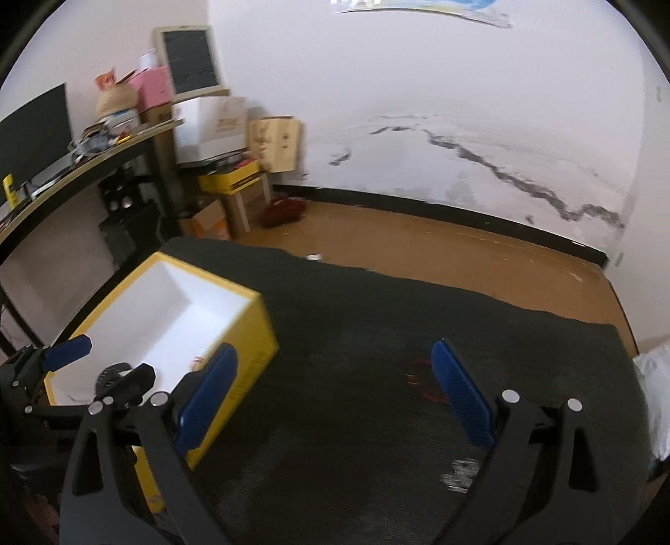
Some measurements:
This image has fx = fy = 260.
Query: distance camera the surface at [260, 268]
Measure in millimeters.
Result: Looks like 482 millimeters.
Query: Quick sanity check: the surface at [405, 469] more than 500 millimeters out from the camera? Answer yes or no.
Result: no
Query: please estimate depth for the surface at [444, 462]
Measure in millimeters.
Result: Somewhere near 213 millimeters.
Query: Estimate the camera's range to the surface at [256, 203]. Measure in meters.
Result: It's about 1.41 meters away.
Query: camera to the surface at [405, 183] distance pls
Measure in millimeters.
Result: Looks like 1415 millimeters.
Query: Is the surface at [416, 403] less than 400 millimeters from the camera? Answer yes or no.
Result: yes
